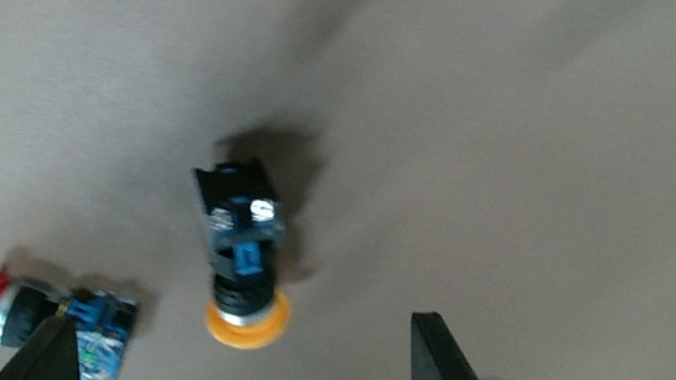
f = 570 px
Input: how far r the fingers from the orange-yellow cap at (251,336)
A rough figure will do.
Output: 4 inches
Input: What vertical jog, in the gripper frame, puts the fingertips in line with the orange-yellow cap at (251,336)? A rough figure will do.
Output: down 2 inches
